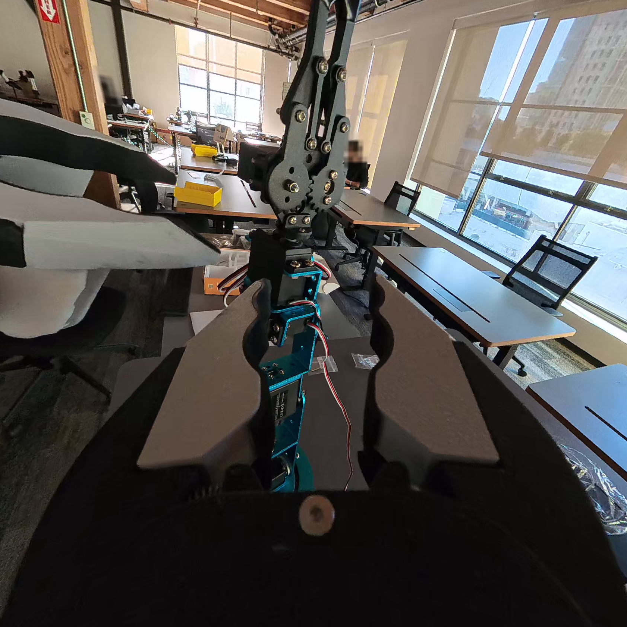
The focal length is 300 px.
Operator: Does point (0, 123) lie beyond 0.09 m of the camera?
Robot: yes
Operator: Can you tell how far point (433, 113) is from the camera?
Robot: 4.30 m
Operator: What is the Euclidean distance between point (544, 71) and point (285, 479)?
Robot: 4.63 m
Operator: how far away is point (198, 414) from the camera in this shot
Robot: 0.07 m
